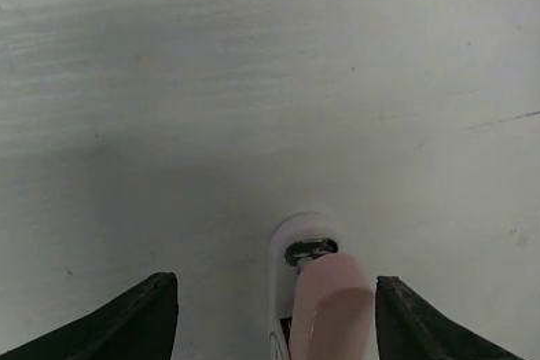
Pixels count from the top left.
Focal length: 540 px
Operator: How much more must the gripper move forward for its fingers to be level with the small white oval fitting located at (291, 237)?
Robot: 1.4 in from the fingertips.
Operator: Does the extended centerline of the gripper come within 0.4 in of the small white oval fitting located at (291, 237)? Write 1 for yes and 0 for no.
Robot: 0
